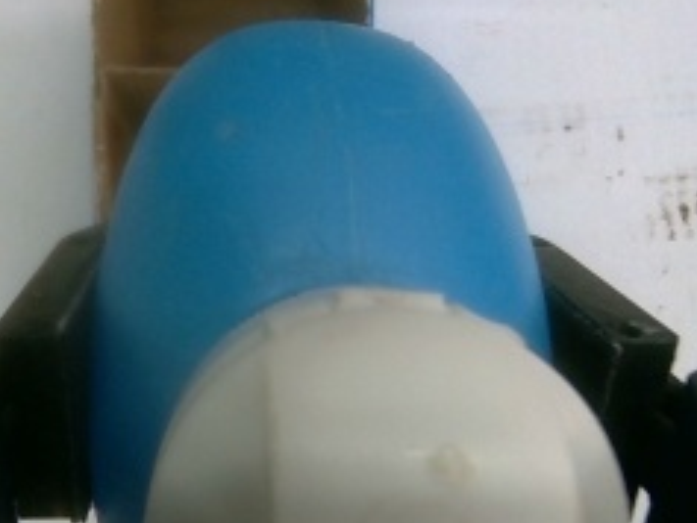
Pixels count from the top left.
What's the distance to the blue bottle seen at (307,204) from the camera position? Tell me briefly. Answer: Roughly 73 millimeters.
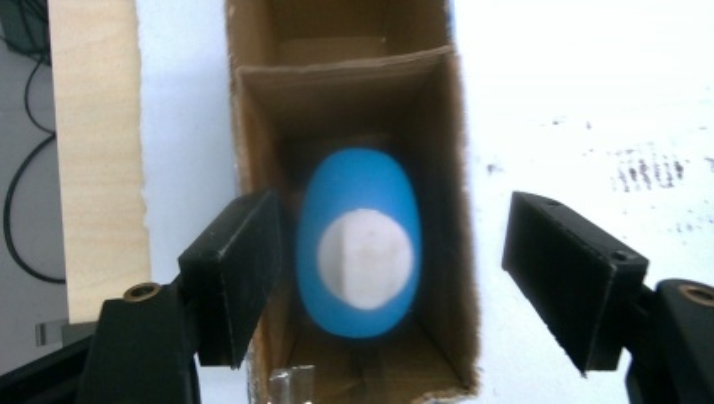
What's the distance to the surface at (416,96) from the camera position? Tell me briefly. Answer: Roughly 217 millimeters.
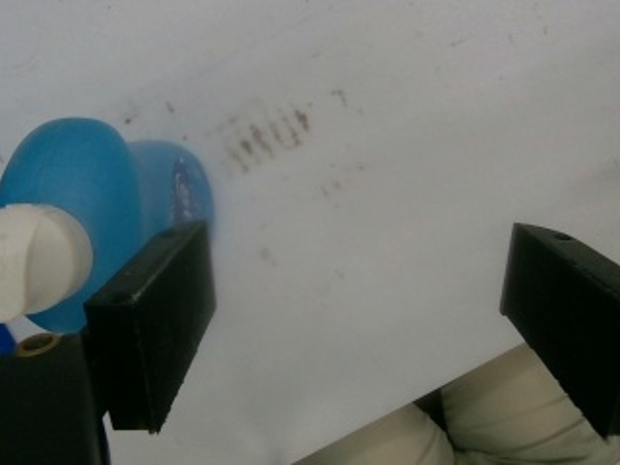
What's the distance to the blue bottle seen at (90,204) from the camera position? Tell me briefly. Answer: Roughly 146 millimeters.
